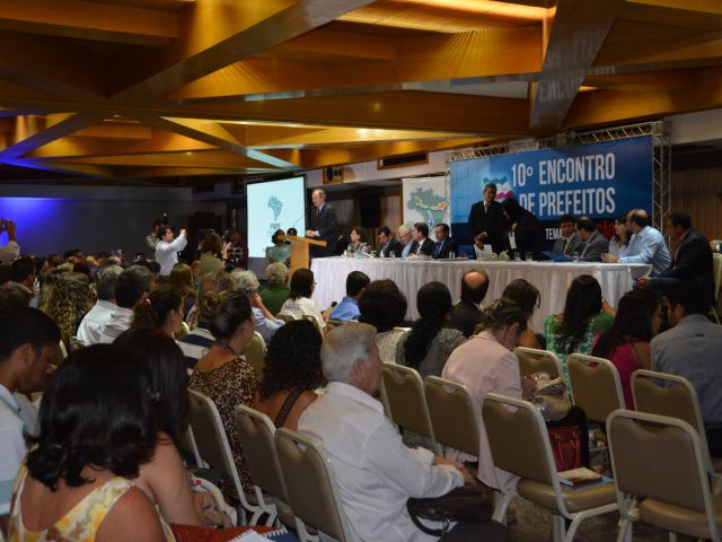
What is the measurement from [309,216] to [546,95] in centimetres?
816

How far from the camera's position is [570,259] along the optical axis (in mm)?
8047

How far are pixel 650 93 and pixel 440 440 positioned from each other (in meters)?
7.29

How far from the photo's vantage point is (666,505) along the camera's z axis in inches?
109

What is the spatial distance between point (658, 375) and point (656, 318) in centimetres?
81

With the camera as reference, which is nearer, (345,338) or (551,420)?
(345,338)

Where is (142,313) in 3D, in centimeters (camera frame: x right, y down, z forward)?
(-113, 22, 408)

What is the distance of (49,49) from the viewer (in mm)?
6609

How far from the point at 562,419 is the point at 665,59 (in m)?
4.51

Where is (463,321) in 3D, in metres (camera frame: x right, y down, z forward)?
(0.63, 0.31, 4.83)

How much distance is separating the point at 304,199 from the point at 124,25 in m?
9.80

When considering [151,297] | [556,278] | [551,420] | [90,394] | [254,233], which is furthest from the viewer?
[254,233]

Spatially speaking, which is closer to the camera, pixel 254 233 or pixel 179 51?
pixel 179 51

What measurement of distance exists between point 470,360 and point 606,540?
1079 mm

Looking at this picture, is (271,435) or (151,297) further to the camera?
(151,297)

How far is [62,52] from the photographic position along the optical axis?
22.5 feet

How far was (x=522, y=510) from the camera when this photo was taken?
4.09 meters

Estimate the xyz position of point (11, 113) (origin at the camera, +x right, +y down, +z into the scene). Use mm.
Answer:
(-4350, -1960, 9805)

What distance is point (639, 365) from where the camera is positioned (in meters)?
3.85

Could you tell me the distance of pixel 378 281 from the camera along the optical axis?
15.5 ft

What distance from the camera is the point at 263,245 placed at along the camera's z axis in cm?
1677

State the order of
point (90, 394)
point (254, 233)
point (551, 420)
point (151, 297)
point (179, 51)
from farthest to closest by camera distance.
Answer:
point (254, 233) → point (179, 51) → point (151, 297) → point (551, 420) → point (90, 394)

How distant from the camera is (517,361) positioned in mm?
3350
